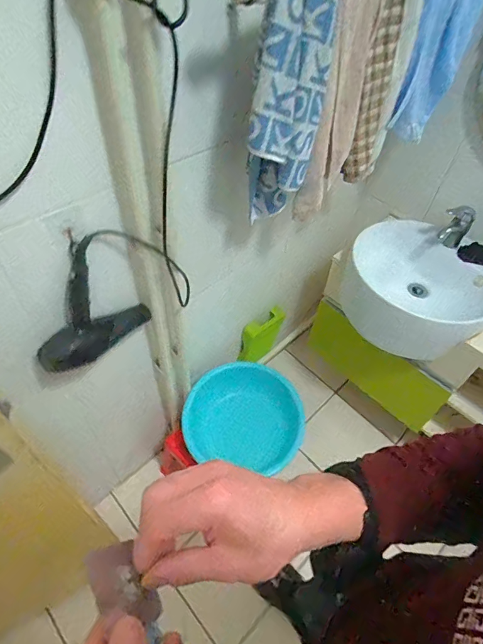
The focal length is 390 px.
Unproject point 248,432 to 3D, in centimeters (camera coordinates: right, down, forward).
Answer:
(2.2, 34.0, 123.4)

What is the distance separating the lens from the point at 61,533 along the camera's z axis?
1359 millimetres

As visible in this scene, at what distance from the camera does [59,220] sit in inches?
24.85

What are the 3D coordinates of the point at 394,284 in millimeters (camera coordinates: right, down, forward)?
(482, -118, 1225)

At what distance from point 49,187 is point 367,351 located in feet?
3.816

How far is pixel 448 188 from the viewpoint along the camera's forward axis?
1.201 m

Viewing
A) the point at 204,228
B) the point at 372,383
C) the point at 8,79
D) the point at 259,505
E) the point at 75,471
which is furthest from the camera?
the point at 372,383

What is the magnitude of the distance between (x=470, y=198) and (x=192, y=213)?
86.9 centimetres

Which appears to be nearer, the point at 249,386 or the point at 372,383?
the point at 249,386

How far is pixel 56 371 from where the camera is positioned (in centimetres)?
76.3

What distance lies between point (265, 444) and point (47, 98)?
1.045 m

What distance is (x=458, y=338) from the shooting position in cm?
102.6

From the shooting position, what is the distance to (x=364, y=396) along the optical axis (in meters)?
1.567

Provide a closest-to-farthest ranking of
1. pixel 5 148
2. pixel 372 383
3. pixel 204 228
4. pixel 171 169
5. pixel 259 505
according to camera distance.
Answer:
pixel 259 505 < pixel 5 148 < pixel 171 169 < pixel 204 228 < pixel 372 383

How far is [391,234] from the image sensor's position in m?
1.199

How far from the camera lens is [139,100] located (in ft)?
1.853

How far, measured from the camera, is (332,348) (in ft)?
5.023

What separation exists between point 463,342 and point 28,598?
1.494 meters

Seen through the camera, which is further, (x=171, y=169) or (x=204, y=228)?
(x=204, y=228)

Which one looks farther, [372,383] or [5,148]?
[372,383]

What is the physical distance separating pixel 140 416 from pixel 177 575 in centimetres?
129.8

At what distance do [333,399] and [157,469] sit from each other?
76.2 centimetres

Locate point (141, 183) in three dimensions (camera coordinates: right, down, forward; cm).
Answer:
(-17.5, -24.2, 67.2)
